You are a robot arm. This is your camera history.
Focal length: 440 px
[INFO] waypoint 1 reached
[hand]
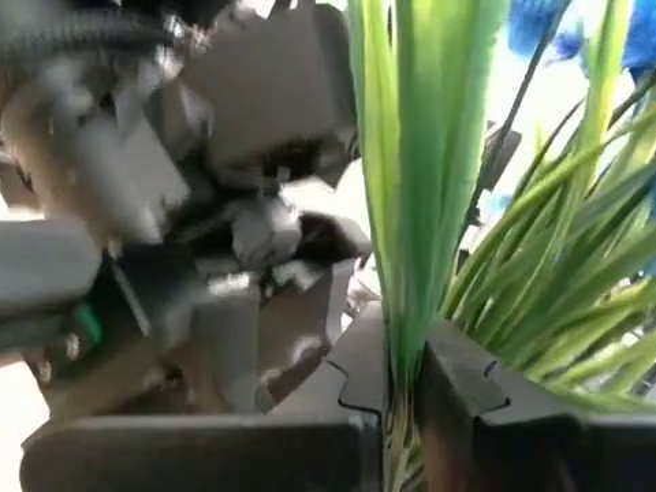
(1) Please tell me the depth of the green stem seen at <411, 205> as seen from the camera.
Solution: 80 mm
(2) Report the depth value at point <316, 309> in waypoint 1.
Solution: 157 mm
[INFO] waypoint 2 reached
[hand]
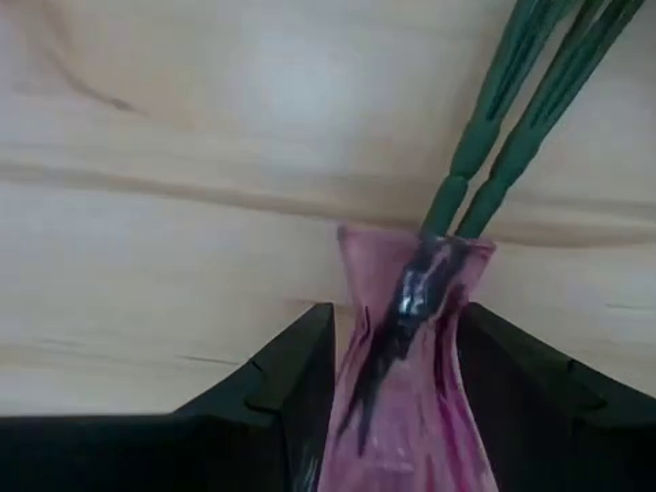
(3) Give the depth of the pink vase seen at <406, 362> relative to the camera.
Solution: 114 mm
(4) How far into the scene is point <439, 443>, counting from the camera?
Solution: 118 mm
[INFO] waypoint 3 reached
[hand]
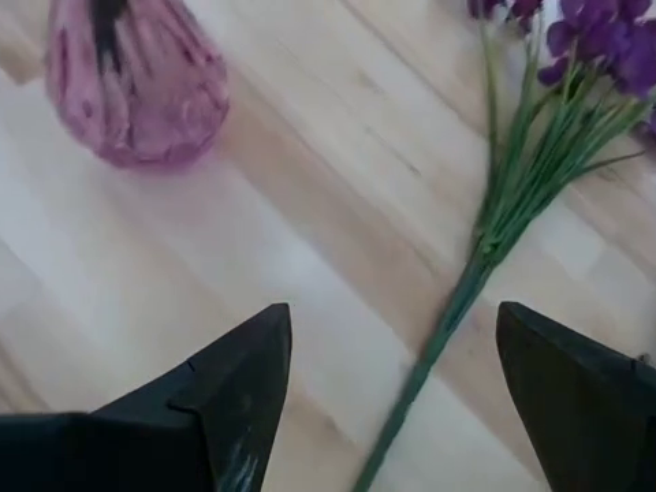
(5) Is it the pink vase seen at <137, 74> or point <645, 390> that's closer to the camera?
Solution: Point <645, 390>
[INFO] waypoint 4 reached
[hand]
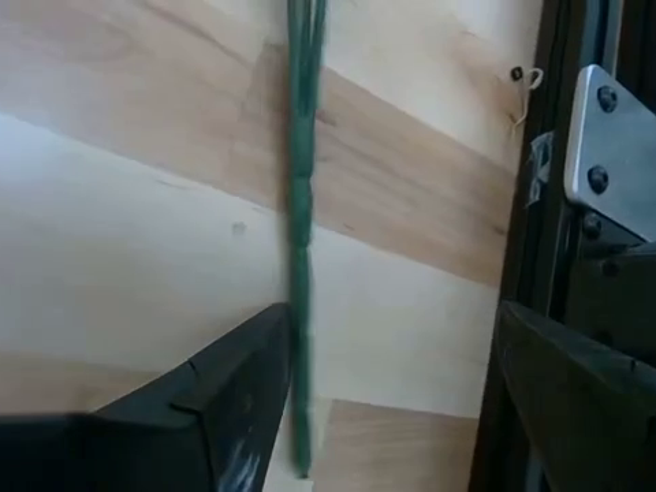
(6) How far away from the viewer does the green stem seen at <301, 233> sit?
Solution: 117 mm
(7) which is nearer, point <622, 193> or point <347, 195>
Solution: Point <347, 195>
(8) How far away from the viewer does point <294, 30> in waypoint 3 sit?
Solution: 232 mm
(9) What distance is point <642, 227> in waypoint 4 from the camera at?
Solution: 154 mm
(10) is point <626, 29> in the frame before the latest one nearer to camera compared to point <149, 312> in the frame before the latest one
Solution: Nope
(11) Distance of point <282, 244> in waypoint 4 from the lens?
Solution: 116 mm
